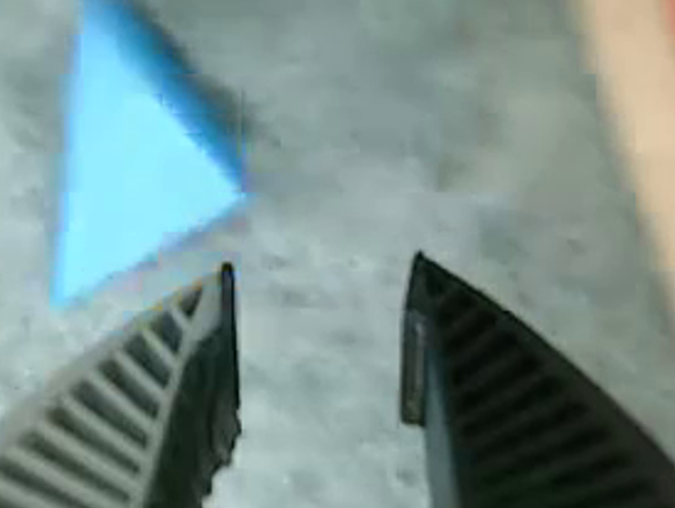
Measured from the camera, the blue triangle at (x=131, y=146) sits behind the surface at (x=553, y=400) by 1.5 inches.
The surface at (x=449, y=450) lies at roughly 4.0 inches from the camera.
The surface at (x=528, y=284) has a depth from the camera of 6.7 inches.
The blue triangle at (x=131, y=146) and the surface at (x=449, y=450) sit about 2.5 inches from each other.
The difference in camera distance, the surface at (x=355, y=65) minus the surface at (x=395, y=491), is -1.6 inches.
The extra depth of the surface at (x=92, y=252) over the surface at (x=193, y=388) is 1.6 inches.
